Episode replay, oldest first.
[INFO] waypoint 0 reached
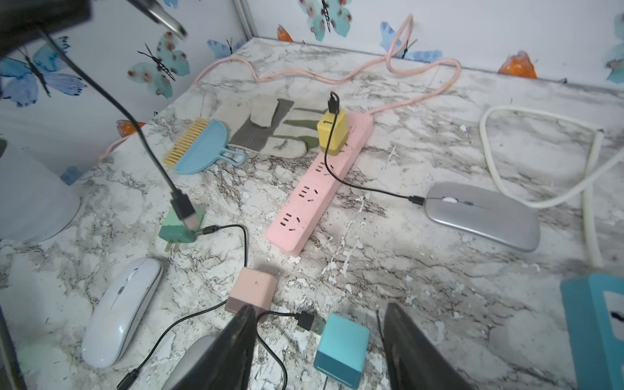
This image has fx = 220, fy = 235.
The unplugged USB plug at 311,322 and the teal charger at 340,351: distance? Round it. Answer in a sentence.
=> The direct distance between the unplugged USB plug at 311,322 and the teal charger at 340,351 works out to 4 centimetres.
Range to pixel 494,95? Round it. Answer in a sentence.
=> Pixel 494,95 is at a depth of 35 centimetres.
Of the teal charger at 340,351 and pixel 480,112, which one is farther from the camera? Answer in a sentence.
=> Measured from the camera, the farther of pixel 480,112 and the teal charger at 340,351 is pixel 480,112.
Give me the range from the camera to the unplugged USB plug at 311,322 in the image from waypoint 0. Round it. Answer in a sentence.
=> In camera coordinates, the unplugged USB plug at 311,322 in the image from waypoint 0 has a depth of 22 centimetres.
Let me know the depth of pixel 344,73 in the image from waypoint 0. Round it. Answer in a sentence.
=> Measured from the camera, pixel 344,73 in the image from waypoint 0 is 46 centimetres away.
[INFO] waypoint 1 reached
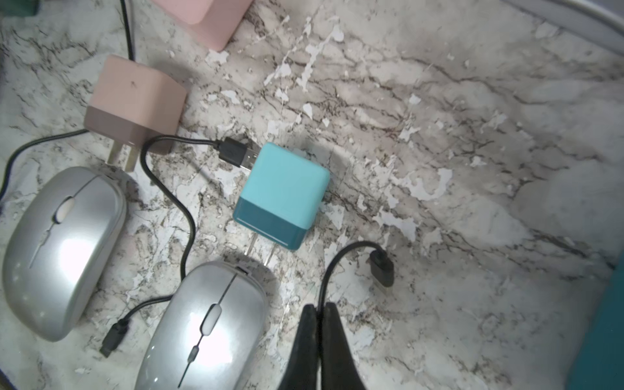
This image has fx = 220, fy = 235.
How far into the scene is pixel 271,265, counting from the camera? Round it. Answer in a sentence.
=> Relative to the camera, pixel 271,265 sits at a depth of 14 centimetres.
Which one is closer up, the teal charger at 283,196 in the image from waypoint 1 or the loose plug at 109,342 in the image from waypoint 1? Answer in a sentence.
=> From the camera's viewpoint, the closer of the teal charger at 283,196 in the image from waypoint 1 and the loose plug at 109,342 in the image from waypoint 1 is the teal charger.
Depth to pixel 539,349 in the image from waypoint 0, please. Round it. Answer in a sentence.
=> Pixel 539,349 in the image from waypoint 0 appears at a camera distance of 19 centimetres.
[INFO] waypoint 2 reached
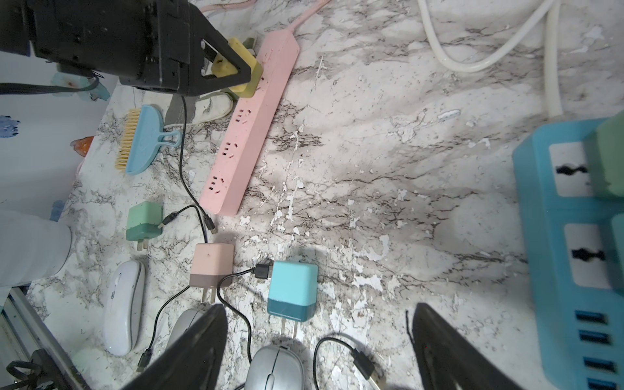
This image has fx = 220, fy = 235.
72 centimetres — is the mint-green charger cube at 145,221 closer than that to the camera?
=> yep
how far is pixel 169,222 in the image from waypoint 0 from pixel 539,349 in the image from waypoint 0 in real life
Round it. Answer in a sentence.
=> The distance from pixel 539,349 in the image from waypoint 0 to pixel 169,222 in the image from waypoint 0 is 42 centimetres.
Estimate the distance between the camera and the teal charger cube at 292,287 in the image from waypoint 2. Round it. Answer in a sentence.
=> Along the camera's viewing axis, the teal charger cube at 292,287 in the image from waypoint 2 is 20 centimetres out.
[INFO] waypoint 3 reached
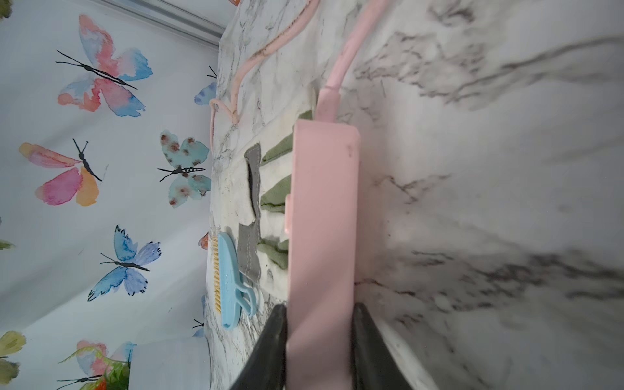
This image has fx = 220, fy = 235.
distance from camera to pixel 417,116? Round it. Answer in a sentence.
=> Pixel 417,116 appears at a camera distance of 9 centimetres.
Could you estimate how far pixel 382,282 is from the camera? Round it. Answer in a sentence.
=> From the viewpoint of this photo, pixel 382,282 is 10 centimetres away.
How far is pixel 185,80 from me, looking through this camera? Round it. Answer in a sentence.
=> The depth of pixel 185,80 is 45 centimetres.
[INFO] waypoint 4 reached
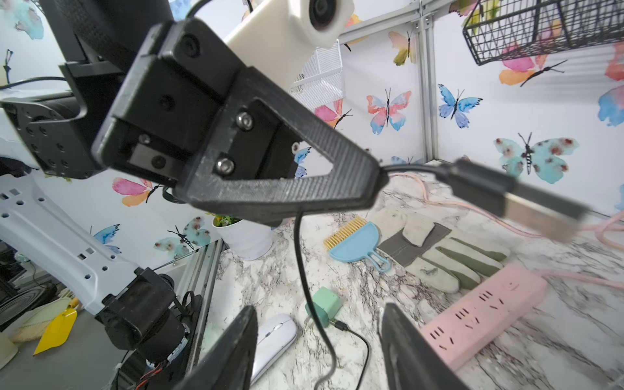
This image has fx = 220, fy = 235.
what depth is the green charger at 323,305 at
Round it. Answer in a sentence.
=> The z-distance from the camera to the green charger at 323,305 is 35 centimetres.
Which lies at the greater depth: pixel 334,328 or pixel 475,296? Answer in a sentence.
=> Comparing how far pixel 334,328 and pixel 475,296 are from the camera, the farther is pixel 334,328.
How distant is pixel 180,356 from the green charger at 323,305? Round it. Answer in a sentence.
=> Going straight from the green charger at 323,305 to pixel 180,356 covers 25 centimetres.
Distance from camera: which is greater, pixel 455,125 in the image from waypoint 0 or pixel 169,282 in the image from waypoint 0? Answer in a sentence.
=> Between pixel 455,125 in the image from waypoint 0 and pixel 169,282 in the image from waypoint 0, the one lying at greater depth is pixel 455,125 in the image from waypoint 0.
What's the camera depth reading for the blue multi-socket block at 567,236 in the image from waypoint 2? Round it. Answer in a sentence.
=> Seen from the camera, the blue multi-socket block at 567,236 in the image from waypoint 2 lies at a depth of 14 centimetres.
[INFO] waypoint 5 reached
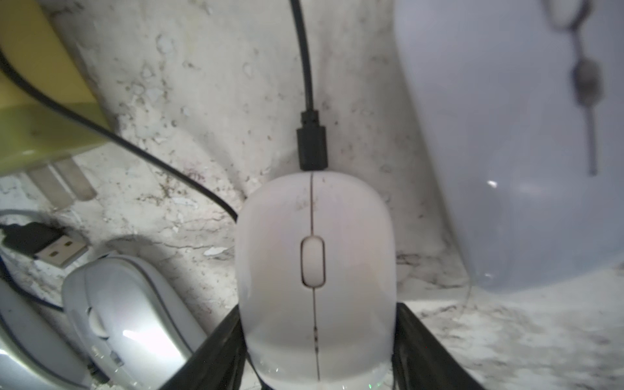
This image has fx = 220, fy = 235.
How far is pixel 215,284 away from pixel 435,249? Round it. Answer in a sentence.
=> A string stretched from pixel 215,284 to pixel 435,249 would measure 11 centimetres.
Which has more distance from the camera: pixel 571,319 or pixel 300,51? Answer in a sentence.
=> Of pixel 300,51 and pixel 571,319, the one sitting further away is pixel 571,319.
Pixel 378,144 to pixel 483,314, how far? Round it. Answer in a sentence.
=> The vector from pixel 378,144 to pixel 483,314 has a length of 9 centimetres.
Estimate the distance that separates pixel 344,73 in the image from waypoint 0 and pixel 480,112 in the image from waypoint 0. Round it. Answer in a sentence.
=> The straight-line distance between pixel 344,73 in the image from waypoint 0 and pixel 480,112 in the image from waypoint 0 is 26 centimetres.
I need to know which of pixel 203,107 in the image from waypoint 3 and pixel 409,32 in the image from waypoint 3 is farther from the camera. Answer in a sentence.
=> Checking pixel 203,107 in the image from waypoint 3 against pixel 409,32 in the image from waypoint 3, the farther from the camera turns out to be pixel 203,107 in the image from waypoint 3.
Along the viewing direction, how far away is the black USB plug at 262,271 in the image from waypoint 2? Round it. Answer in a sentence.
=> Seen from the camera, the black USB plug at 262,271 in the image from waypoint 2 lies at a depth of 23 centimetres.
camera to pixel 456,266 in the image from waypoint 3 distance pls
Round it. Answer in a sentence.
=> The depth of pixel 456,266 in the image from waypoint 3 is 8 centimetres.
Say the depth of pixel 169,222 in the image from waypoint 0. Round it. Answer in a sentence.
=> Relative to the camera, pixel 169,222 in the image from waypoint 0 sits at a depth of 30 centimetres.
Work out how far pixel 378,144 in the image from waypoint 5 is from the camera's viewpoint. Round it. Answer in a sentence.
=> The camera is separated from pixel 378,144 in the image from waypoint 5 by 8 centimetres.
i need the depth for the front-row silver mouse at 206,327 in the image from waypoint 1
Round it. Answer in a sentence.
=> The scene depth at the front-row silver mouse at 206,327 in the image from waypoint 1 is 12 centimetres.
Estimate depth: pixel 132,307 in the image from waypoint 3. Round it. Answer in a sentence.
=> The z-distance from the camera to pixel 132,307 in the image from waypoint 3 is 45 centimetres.
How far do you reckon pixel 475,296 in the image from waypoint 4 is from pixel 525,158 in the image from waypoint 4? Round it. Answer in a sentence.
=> Measured in 3D, the distance from pixel 475,296 in the image from waypoint 4 to pixel 525,158 in the image from waypoint 4 is 37 centimetres.
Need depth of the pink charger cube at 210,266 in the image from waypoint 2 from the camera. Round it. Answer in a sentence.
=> The estimated depth of the pink charger cube at 210,266 in the image from waypoint 2 from the camera is 24 centimetres.
